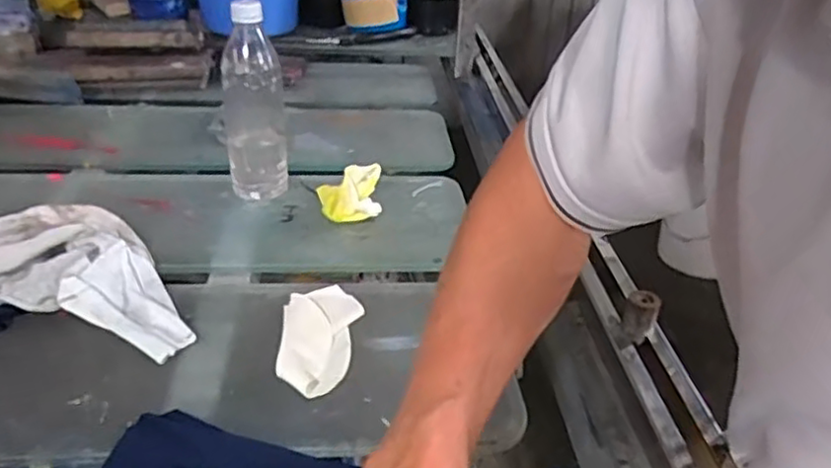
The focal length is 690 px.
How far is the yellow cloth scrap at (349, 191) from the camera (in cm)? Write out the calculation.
Endpoints: (314, 190), (374, 190)
Physical span ≈ 6.3 cm
Span in the image = 374 - 314 = 60 px
Depth = focal length × physical span / span in the image = 690 × 6.3 / 60 = 72.5 cm
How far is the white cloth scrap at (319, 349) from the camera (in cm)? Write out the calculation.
Endpoints: (320, 288), (319, 396)
Physical span ≈ 8.7 cm
Span in the image = √((320 - 319)² + (396 - 288)²) = 108 px
Depth = focal length × physical span / span in the image = 690 × 8.7 / 108 = 55.6 cm
